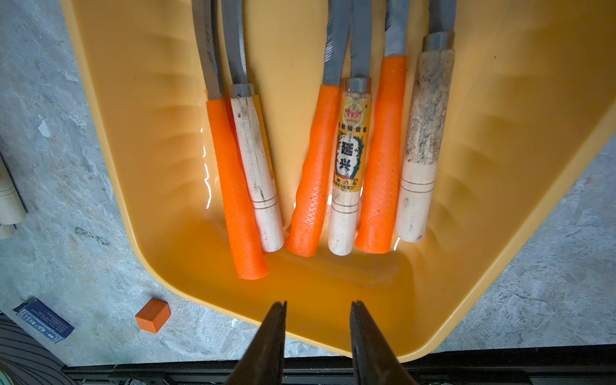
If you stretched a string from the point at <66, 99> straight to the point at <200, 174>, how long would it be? 159 mm
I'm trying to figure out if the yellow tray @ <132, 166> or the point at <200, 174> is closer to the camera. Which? The yellow tray @ <132, 166>
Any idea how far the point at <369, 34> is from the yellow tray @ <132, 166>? 179 mm
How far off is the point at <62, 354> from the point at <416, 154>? 864 mm
